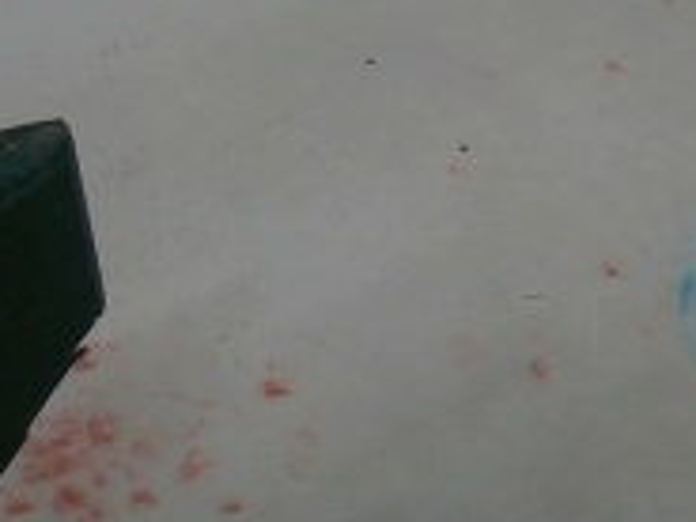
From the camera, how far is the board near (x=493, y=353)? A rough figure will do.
approximately 177 mm
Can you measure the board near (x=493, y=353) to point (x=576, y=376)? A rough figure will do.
approximately 18 mm
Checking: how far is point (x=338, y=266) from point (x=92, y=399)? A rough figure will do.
approximately 58 mm
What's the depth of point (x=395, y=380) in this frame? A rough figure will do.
approximately 174 mm
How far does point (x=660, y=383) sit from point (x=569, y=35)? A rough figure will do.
approximately 123 mm
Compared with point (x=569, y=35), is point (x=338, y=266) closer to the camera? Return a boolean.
true
